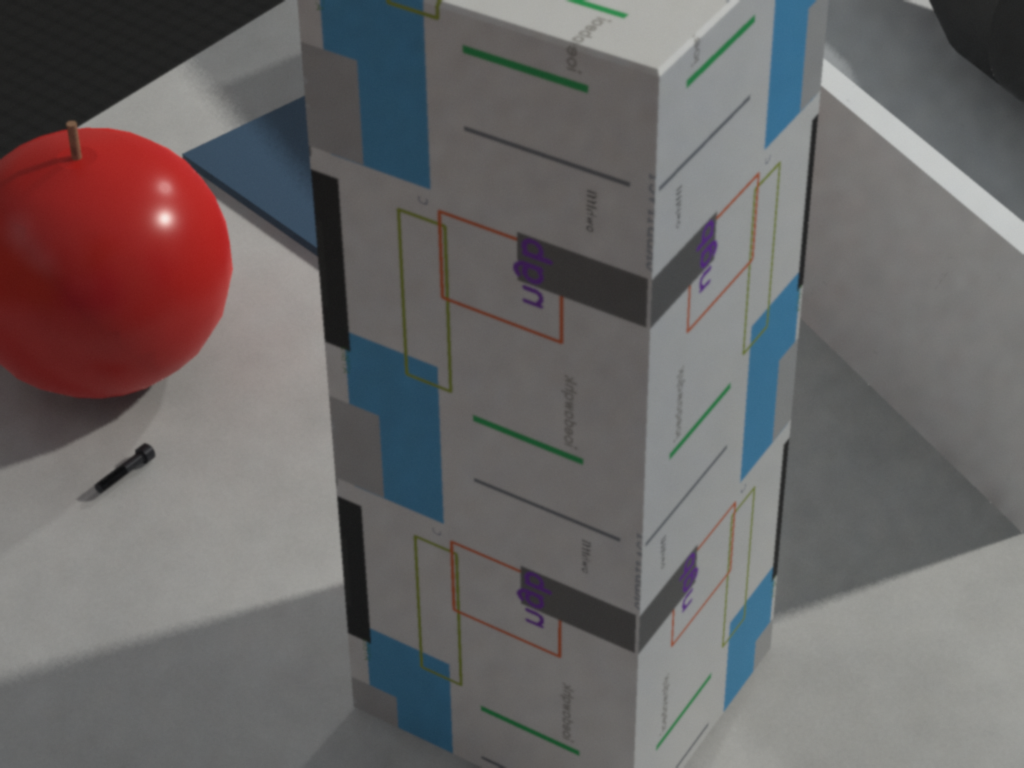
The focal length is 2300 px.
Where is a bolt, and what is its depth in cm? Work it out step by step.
Pixel: (126, 467)
Opposite edges: (97, 491), (152, 447)
Span in the image = √((152 - 97)² + (491 - 447)²) = 70 px
Physical span ≈ 1.9 cm
Distance from the camera = focal length · physical span / span in the image = 2300 · 1.9 / 70 = 62.4 cm
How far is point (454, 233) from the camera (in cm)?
41.6
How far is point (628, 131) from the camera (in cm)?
38.0
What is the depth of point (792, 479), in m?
0.580
